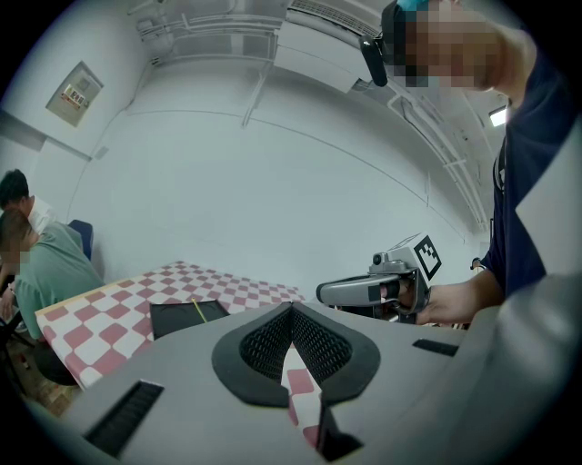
Give an estimate of the distance between the spot at pixel (177, 320) and pixel (360, 222). I need it in cm. Answer in JSON.
=> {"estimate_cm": 143.9}
Need depth of pixel (337, 301) from the camera. I need it in cm. Answer in JSON.
=> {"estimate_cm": 14.8}
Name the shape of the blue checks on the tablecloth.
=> The checks are red, roughly square.
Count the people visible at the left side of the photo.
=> There are two people at the left side.
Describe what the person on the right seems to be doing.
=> Operating a handheld gripper device at a table
What's the depth to pixel (229, 272), in cm? Answer in JSON.
=> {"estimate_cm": 101.4}
